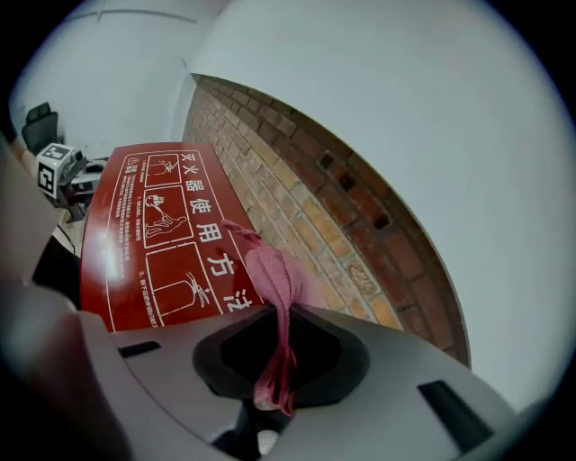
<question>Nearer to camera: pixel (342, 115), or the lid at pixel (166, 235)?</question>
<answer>the lid at pixel (166, 235)</answer>
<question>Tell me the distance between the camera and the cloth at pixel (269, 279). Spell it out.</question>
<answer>twelve centimetres</answer>
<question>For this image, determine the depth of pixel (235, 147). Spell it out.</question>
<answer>fifty-seven centimetres</answer>
